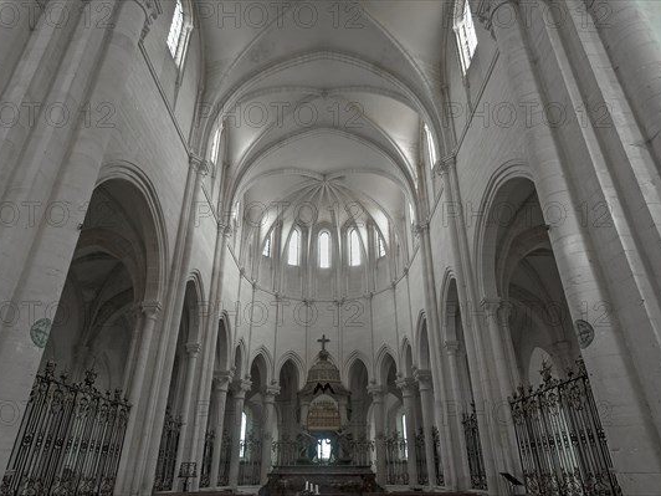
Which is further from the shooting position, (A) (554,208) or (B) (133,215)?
(B) (133,215)

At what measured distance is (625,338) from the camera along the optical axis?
226 inches

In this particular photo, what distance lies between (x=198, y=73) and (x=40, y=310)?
38.8ft

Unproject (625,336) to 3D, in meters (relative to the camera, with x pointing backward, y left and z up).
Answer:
(-5.74, -3.55, -1.06)

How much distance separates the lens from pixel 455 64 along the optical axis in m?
14.9

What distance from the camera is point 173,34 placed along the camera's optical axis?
13.5 metres

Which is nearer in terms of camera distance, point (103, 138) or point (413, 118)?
point (103, 138)

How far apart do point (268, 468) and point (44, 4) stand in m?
21.4

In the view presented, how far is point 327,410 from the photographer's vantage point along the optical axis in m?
21.8

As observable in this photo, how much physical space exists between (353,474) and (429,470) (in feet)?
11.4

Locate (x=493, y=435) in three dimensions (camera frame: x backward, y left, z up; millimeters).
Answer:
(-10926, -3773, -4342)

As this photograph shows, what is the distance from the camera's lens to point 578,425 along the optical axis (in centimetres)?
714

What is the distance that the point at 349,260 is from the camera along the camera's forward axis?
28.2 meters

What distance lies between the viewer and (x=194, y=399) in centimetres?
1514

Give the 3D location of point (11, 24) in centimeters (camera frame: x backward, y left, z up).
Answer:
(-685, 479, 336)

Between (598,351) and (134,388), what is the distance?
940cm

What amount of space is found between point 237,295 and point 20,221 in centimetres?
1672

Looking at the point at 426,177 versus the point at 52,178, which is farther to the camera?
the point at 426,177

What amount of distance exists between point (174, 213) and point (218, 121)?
181 inches

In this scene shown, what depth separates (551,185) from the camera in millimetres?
6949

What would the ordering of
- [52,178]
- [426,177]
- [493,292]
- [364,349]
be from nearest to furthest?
[52,178] → [493,292] → [426,177] → [364,349]

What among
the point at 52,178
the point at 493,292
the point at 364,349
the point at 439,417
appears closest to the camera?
the point at 52,178

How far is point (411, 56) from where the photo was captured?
16.1 meters
